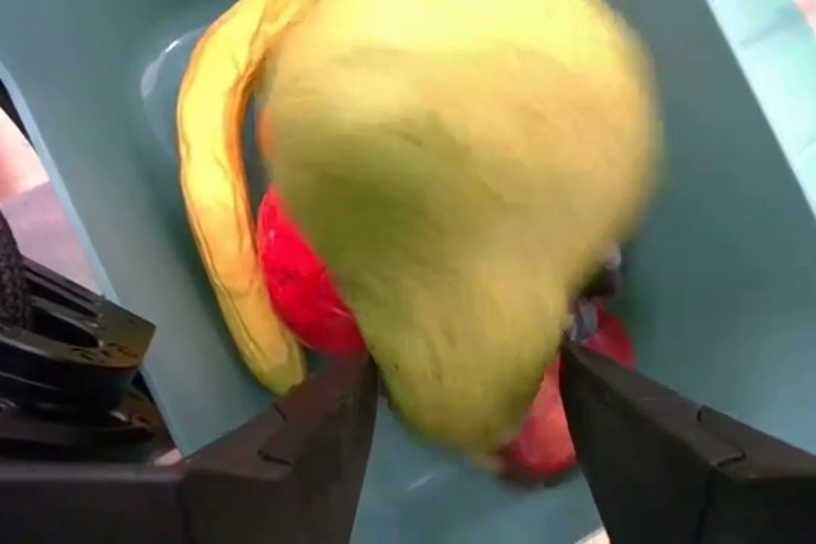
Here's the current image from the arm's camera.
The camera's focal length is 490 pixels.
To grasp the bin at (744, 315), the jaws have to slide right.
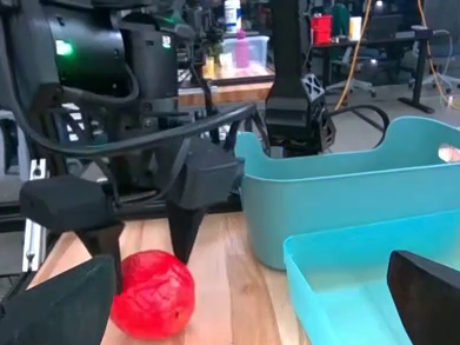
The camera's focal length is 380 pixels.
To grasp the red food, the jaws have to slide left.
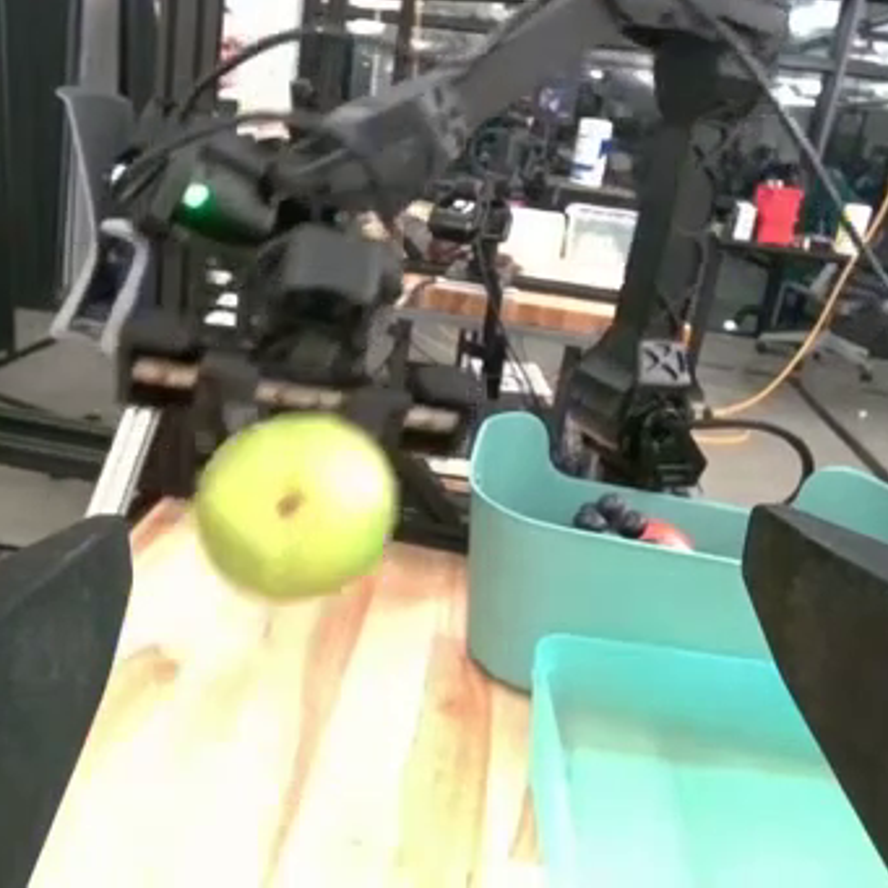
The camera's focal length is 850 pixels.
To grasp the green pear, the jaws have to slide left.
